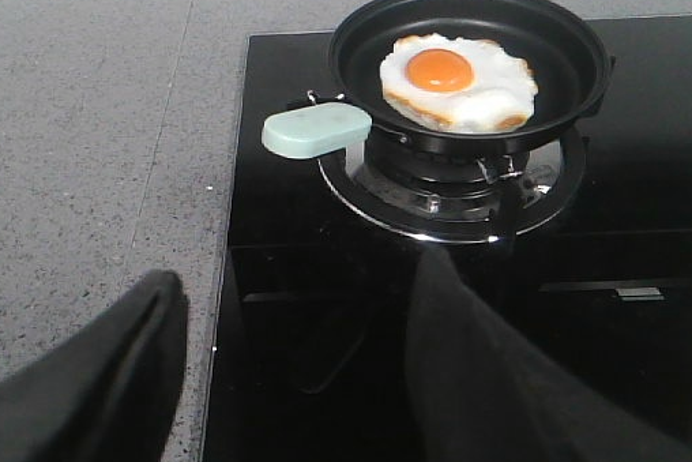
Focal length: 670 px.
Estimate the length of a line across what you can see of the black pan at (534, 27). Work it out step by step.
Real size ≈ 15.4 cm
Opposite edges: (333, 71), (609, 71)
Size in the image = 609 − 333 = 276 px
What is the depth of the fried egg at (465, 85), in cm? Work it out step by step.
Real size ≈ 9.1 cm
Opposite edges: (380, 76), (536, 93)
Size in the image = √((536 − 380)² + (93 − 76)²) = 157 px
Distance from the camera = focal length × real size / size in the image = 670 × 9.1 / 157 = 38.8 cm
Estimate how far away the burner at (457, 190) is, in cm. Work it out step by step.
Real size ≈ 15.2 cm
Opposite edges: (339, 199), (580, 181)
Size in the image = √((580 − 339)² + (199 − 181)²) = 242 px
Distance from the camera = focal length × real size / size in the image = 670 × 15.2 / 242 = 42.1 cm
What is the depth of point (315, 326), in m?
0.362
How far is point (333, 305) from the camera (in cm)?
37.1
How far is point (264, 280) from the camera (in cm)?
38.7
